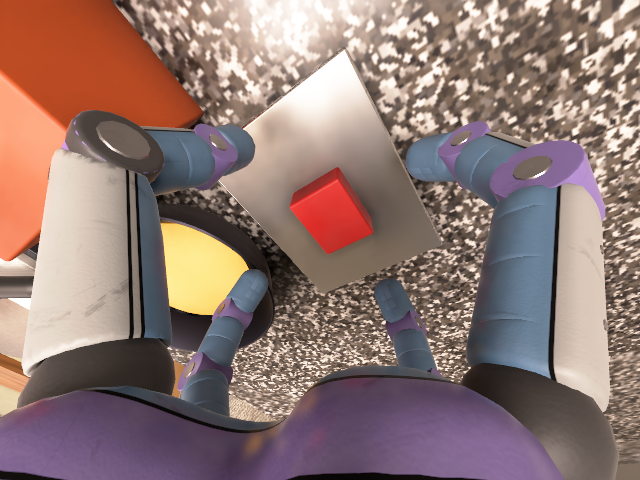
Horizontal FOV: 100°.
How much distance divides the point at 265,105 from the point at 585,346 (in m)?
0.194

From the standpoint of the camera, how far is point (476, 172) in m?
0.093

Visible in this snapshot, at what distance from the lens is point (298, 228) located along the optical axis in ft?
0.723

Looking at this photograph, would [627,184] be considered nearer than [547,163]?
No

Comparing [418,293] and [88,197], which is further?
[418,293]

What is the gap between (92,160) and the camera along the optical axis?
0.065m

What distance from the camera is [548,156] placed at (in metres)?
0.073

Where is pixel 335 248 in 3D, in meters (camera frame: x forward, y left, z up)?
(0.203, -0.012, -0.006)

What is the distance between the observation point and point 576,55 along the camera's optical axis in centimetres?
15.8

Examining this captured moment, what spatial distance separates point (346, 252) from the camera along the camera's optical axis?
233mm

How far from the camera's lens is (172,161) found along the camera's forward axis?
0.087 metres

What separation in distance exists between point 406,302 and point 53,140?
0.197 metres

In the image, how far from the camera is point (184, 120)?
0.164 m

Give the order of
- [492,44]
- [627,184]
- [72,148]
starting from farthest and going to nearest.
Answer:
[627,184], [492,44], [72,148]

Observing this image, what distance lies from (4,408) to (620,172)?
5.031 m

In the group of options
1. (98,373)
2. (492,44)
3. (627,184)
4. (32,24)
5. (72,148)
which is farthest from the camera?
(627,184)

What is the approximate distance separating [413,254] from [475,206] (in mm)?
62

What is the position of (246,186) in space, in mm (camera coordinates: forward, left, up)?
(200, 55, 40)

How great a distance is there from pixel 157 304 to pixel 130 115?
0.117m

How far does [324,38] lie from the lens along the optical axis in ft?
0.523

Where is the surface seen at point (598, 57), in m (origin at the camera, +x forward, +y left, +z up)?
(0.158, -0.163, 0.106)

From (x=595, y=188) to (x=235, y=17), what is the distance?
0.187 meters

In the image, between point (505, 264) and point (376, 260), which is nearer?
point (505, 264)
